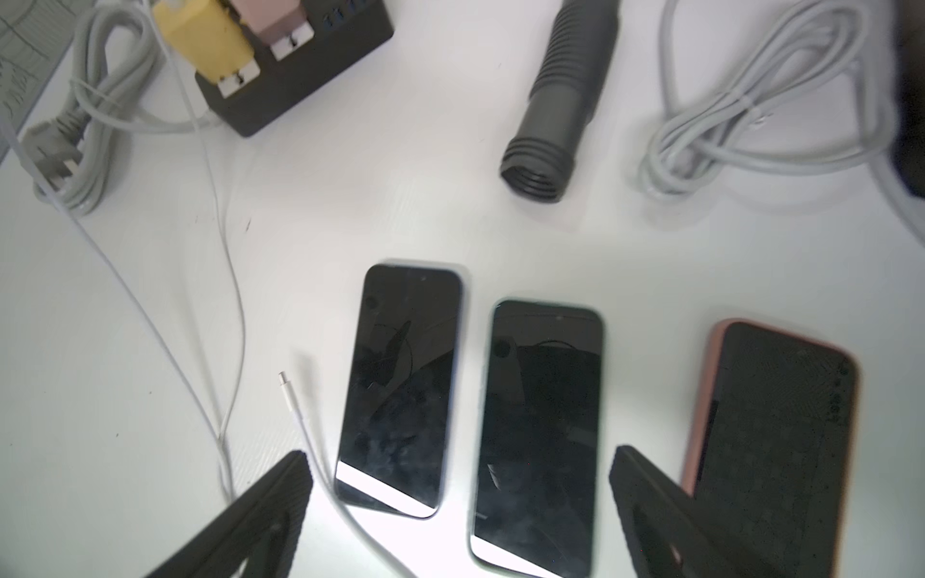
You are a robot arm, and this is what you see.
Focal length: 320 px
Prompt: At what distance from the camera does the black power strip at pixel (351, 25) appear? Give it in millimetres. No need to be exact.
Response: 268

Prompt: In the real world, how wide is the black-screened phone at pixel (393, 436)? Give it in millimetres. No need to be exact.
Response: 70

